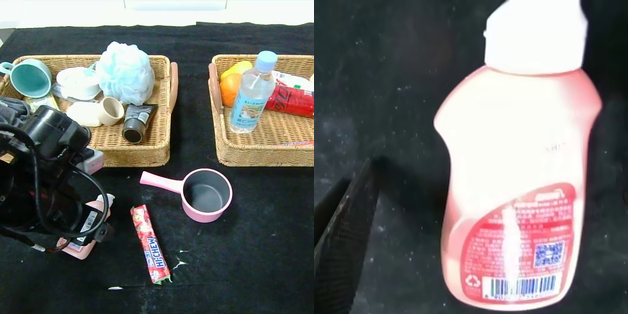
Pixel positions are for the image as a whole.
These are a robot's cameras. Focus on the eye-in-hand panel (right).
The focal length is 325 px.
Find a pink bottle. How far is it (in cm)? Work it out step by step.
Pixel: (513, 190)
Opposite edges: (449, 155), (587, 155)
Span in pixels = 587 − 449 = 138 px
Real span ≈ 4.4 cm
Distance = focal length × real span ÷ span in pixels = 325 × 4.4 ÷ 138 = 10.4 cm
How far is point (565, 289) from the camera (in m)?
0.13
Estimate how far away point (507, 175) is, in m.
0.10
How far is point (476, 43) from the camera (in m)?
0.11
